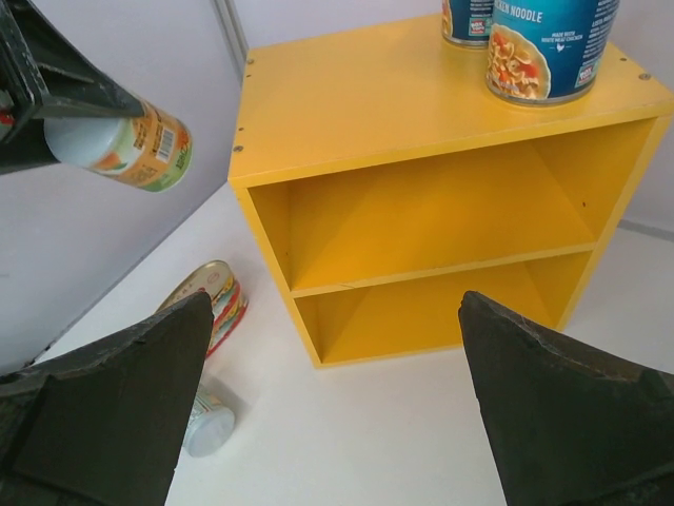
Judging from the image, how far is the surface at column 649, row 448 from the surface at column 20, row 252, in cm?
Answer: 81.6 cm
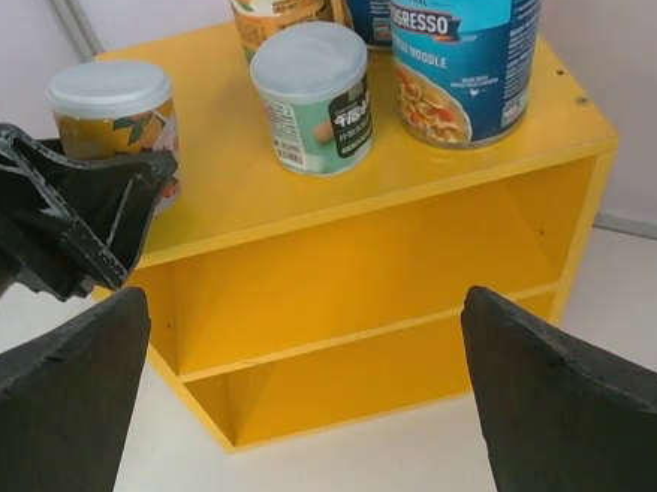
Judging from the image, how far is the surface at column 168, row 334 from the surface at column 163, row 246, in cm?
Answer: 14.8 cm
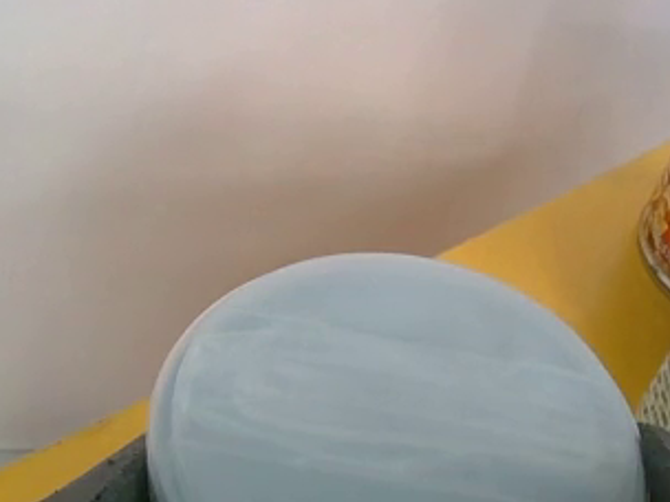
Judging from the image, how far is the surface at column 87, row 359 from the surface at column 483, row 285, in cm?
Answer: 44.9 cm
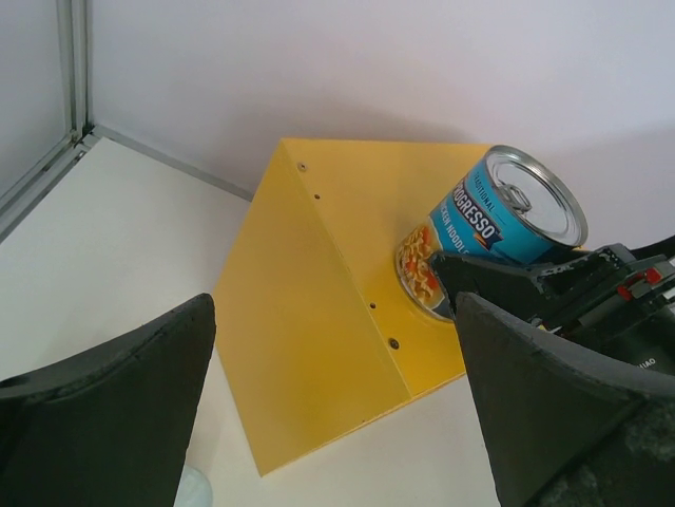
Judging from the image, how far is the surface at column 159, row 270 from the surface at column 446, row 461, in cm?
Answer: 53.9 cm
